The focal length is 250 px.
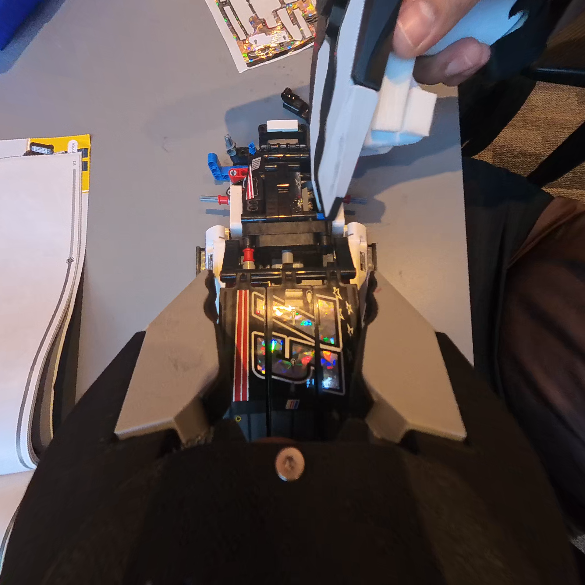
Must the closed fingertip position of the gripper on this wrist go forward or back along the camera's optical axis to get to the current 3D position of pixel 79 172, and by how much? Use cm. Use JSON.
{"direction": "forward", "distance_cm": 6.0}

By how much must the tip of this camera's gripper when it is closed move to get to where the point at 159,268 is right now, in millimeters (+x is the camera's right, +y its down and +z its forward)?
(-108, -4, 48)

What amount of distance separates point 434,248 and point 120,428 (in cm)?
23.0

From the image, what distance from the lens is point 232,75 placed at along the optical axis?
0.231 meters

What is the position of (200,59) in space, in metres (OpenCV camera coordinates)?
(-0.088, -0.221, 0.233)

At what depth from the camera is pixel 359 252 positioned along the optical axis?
0.510ft

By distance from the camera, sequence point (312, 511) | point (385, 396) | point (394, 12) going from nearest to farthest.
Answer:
1. point (312, 511)
2. point (385, 396)
3. point (394, 12)

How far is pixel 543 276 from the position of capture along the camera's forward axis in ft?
0.793

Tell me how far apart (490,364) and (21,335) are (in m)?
0.417

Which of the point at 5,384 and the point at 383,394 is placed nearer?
the point at 383,394

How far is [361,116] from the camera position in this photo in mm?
119

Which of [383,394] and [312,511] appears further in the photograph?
[383,394]

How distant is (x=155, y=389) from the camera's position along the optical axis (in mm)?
68

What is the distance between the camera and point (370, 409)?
0.070 meters

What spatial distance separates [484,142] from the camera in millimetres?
703

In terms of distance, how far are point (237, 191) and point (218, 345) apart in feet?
0.412

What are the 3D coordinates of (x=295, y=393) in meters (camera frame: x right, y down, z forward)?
(0.001, 0.049, 0.120)

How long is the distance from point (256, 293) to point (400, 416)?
8.6 cm

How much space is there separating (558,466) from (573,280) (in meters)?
0.171

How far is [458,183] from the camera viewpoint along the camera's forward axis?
216 millimetres

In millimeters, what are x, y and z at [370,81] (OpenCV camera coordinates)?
(35, -95, 110)

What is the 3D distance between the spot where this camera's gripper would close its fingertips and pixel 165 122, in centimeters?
19.3

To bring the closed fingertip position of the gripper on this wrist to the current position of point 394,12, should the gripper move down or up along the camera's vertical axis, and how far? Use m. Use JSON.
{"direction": "up", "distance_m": 0.098}

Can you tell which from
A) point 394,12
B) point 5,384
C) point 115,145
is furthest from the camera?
point 115,145

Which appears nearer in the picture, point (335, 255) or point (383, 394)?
point (383, 394)

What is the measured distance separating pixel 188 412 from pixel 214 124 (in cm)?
24.6

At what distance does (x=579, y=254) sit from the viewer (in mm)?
226
